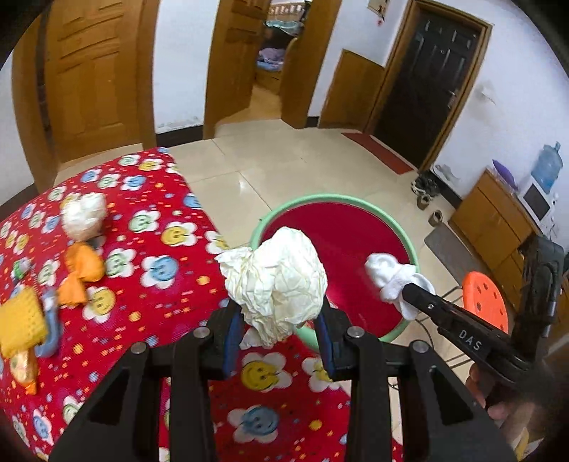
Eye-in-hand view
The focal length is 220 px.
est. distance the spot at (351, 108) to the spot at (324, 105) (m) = 0.41
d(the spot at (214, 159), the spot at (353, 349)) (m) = 1.40
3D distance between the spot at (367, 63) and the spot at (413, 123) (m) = 0.82
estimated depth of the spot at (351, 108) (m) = 1.98
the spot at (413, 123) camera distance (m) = 1.82
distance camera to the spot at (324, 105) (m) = 1.79
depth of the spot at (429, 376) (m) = 0.05
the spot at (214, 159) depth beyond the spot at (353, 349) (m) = 1.22
